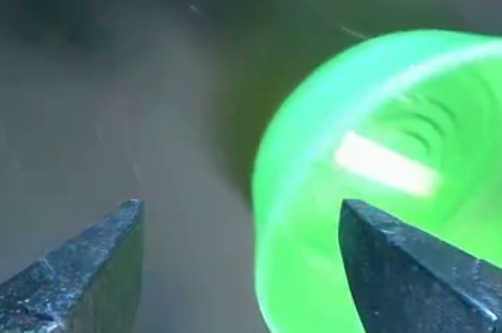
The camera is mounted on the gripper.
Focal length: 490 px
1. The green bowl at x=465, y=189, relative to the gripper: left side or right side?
right
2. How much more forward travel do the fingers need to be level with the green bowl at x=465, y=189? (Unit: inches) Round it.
3 inches
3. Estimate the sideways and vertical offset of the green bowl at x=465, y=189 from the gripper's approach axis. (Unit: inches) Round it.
right 4 inches, then down 1 inch
